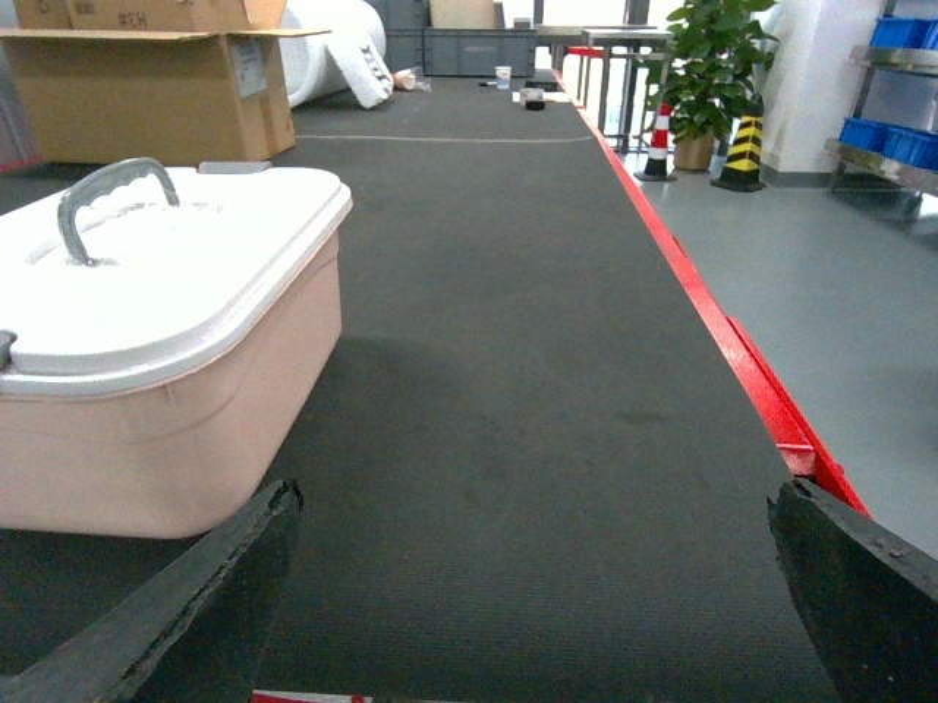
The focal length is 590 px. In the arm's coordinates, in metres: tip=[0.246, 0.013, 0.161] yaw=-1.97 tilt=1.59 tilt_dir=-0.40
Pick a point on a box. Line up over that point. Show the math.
Box: pixel (163, 368)
Where the gripper would land: below the picture
Offset right in the picture: about -0.154 m
Offset up in the picture: about 0.152 m
Picture right, in the arm's axes = (cos(yaw), sin(yaw)) = (cos(-1.97), sin(-1.97)) = (-0.389, -0.921)
Picture up, in the arm's axes = (-sin(yaw), cos(yaw)) = (0.921, -0.389)
Move = offset right * picture right + offset up * picture up = -0.154 * (-0.389, -0.921) + 0.152 * (0.921, -0.389) = (0.200, 0.083) m
Target = tip + move = (0.246, 0.013) + (0.200, 0.083) = (0.446, 0.096) m
Length of the move = sqrt(0.200^2 + 0.083^2) = 0.217 m
Lined up before moving (within 0.02 m)? 0.217 >= 0.02, so no
